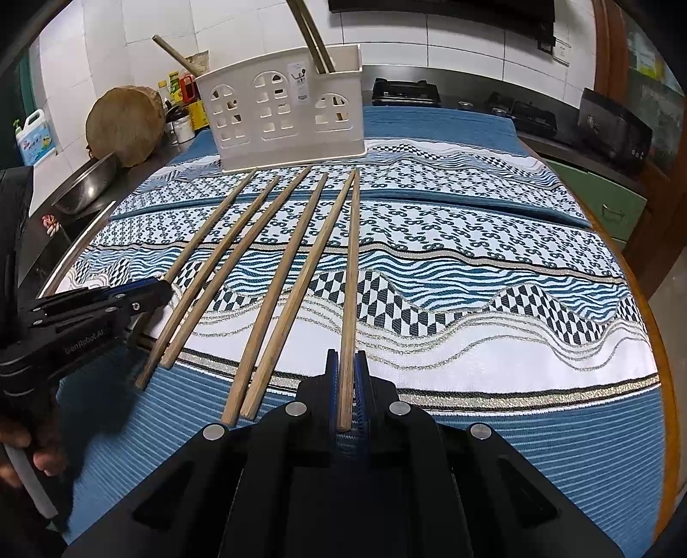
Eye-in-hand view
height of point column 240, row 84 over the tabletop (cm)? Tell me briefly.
Point column 240, row 84 is 11.4cm above the tabletop.

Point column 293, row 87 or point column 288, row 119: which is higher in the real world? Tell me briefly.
Of point column 293, row 87 and point column 288, row 119, point column 293, row 87 is higher.

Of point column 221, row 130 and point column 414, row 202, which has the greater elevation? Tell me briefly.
The one that's higher is point column 221, row 130.

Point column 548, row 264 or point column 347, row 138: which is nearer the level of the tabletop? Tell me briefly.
The one that's lower is point column 548, row 264.

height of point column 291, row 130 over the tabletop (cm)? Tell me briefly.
Relative to the tabletop, the height of point column 291, row 130 is 4.3cm.

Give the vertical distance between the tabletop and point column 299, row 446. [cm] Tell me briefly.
Relative to the tabletop, the height of point column 299, row 446 is 4.7cm.

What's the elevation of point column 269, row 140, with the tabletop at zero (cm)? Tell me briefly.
Measured up from the tabletop, point column 269, row 140 is at 3.4cm.

